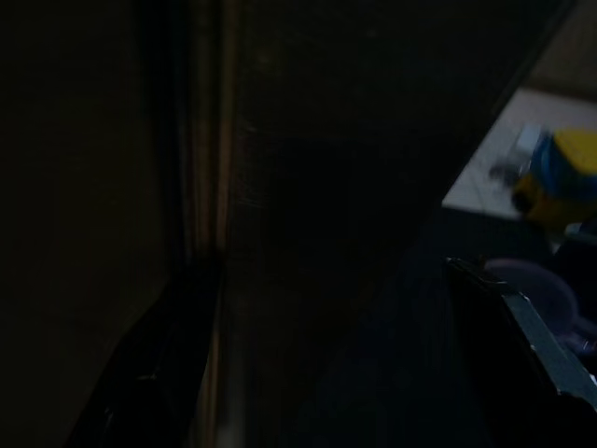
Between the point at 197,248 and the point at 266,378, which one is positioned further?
the point at 266,378

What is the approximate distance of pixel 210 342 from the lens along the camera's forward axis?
0.101 metres

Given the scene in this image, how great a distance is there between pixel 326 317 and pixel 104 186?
0.235 ft

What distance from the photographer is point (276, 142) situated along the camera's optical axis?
72mm

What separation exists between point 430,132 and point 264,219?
0.040m

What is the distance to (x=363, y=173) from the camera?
7.8cm

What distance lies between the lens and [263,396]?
15.8 centimetres

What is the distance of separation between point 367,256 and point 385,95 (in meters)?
0.042

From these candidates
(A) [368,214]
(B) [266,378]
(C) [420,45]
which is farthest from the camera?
(B) [266,378]

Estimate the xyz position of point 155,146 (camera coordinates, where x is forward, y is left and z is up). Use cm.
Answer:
(7.4, 2.9, 1.5)

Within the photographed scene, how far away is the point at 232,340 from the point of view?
0.122 m

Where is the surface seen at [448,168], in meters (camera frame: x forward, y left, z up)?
(0.084, -0.032, 0.012)

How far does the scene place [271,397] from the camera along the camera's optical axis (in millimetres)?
160

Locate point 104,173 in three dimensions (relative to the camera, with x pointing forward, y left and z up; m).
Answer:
(0.077, 0.041, 0.011)

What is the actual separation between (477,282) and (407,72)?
58mm

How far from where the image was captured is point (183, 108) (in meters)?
0.068

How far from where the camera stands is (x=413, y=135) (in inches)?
2.85

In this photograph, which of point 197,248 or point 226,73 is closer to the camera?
point 226,73

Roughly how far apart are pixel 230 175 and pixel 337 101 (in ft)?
0.087

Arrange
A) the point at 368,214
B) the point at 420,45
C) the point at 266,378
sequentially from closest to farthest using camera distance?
the point at 420,45
the point at 368,214
the point at 266,378

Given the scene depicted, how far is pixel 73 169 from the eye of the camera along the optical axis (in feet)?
0.249
